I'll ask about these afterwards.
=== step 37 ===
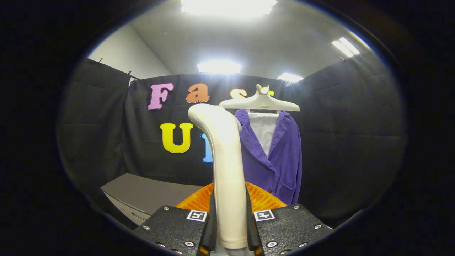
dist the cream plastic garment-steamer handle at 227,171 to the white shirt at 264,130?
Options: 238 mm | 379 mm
379 mm
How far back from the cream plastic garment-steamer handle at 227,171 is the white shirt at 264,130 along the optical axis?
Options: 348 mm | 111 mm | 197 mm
348 mm
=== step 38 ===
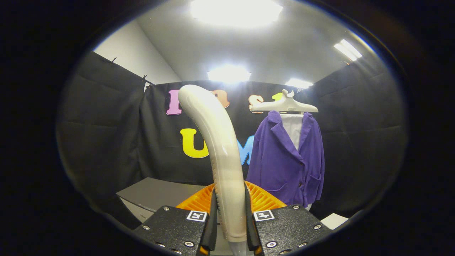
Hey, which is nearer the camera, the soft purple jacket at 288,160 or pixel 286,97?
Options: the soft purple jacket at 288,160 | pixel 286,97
the soft purple jacket at 288,160
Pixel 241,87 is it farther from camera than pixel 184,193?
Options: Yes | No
Yes
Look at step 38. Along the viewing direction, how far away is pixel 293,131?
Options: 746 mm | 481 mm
481 mm
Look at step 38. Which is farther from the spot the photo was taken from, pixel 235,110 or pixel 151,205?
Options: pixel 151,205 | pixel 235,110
pixel 235,110
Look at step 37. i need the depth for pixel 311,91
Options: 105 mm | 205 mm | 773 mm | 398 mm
773 mm
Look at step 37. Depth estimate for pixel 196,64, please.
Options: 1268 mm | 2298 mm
2298 mm
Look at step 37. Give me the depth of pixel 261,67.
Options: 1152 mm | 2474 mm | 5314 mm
2474 mm
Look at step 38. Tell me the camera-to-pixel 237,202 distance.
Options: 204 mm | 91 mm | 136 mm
91 mm
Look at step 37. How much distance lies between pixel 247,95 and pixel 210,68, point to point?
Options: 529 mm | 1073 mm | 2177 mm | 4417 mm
2177 mm
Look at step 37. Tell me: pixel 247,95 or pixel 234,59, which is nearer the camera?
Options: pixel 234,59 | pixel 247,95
pixel 247,95
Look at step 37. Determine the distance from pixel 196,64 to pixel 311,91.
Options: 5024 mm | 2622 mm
2622 mm
